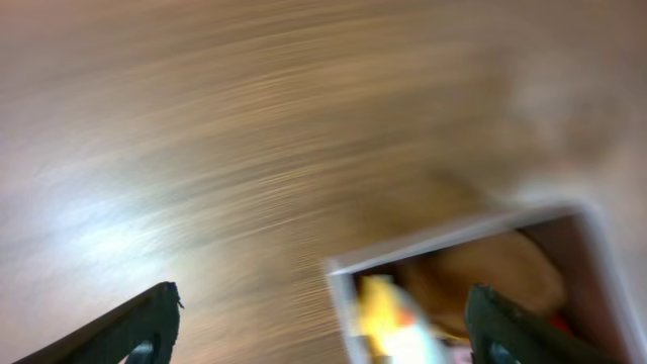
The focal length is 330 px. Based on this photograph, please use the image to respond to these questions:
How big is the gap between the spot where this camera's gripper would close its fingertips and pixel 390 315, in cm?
16.4

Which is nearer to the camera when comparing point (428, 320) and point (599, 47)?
point (428, 320)

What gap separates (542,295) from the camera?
0.246 m

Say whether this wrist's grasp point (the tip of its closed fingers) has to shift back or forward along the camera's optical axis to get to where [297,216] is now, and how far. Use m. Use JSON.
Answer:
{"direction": "forward", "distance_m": 0.209}

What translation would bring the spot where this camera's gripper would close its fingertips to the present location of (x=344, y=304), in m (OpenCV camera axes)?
(0.019, 0.077, 0.203)

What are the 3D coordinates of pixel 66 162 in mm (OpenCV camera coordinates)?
(-233, -19, 293)

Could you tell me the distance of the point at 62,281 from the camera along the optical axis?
28.1 centimetres

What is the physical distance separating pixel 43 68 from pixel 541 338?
16.05 inches

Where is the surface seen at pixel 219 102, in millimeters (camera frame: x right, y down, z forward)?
(-99, -76, 310)

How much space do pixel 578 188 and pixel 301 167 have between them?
280 mm

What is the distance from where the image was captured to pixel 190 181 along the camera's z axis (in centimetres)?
30.0

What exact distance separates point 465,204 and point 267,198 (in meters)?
0.190

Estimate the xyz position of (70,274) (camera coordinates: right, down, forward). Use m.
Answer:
(-0.222, 0.080, 0.283)

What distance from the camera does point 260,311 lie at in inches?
11.48

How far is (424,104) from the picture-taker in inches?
12.84

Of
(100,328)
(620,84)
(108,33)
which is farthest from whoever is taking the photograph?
(620,84)

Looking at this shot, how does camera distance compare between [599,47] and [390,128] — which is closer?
[390,128]

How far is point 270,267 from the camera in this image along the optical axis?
0.974 ft

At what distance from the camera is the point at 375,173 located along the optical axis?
314mm

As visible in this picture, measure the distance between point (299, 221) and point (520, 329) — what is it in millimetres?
243

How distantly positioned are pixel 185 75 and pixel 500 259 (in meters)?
0.320

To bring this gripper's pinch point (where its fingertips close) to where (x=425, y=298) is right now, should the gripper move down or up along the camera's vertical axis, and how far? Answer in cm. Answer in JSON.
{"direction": "down", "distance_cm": 5.7}

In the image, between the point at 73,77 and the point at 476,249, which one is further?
the point at 73,77

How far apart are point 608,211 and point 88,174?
502mm

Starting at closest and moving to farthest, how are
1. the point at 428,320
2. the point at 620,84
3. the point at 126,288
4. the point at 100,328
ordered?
the point at 100,328 → the point at 428,320 → the point at 126,288 → the point at 620,84

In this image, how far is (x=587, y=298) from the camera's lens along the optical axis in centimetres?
25.8

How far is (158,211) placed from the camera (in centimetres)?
29.4
